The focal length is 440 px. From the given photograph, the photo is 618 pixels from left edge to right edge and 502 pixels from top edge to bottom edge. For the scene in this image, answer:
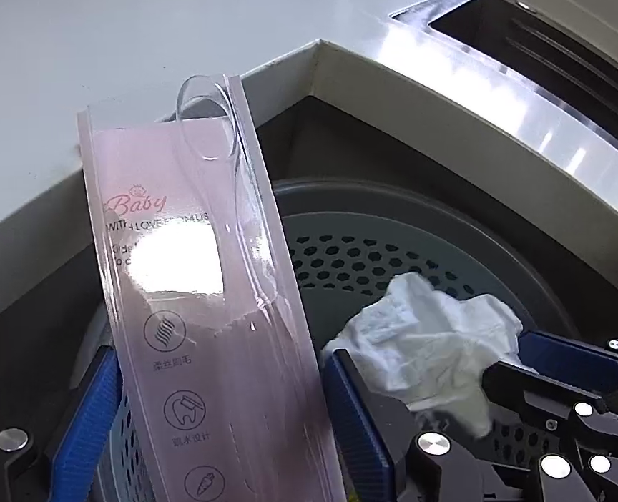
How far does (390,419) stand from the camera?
0.299 ft

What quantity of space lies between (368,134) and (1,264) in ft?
0.692

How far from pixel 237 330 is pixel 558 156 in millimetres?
192

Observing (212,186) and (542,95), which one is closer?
(212,186)

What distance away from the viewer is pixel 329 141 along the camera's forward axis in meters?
0.280

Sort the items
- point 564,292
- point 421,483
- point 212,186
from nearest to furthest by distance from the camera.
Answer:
point 421,483 < point 212,186 < point 564,292

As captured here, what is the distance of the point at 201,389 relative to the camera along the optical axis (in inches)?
4.40

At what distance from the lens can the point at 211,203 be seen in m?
0.131

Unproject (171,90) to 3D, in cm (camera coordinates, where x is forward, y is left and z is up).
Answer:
(15.9, 5.2, 6.4)

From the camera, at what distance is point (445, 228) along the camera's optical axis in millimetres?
259

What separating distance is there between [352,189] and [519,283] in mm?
117

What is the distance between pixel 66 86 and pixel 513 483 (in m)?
0.197

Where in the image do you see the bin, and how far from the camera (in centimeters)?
(367, 239), 27.6 centimeters

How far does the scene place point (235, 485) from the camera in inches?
4.22

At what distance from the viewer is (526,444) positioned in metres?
0.228

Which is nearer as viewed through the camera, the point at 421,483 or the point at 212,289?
the point at 421,483

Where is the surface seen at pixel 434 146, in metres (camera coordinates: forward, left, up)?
(0.231, -0.071, 0.056)

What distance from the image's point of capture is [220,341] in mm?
117
